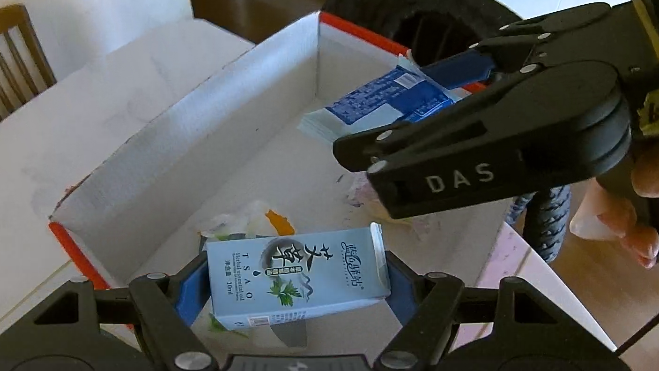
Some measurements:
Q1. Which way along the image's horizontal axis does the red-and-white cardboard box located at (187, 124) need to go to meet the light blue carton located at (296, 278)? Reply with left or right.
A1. right

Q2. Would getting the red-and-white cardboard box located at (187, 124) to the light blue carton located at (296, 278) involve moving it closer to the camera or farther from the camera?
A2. closer

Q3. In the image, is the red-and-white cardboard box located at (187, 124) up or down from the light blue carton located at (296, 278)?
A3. up

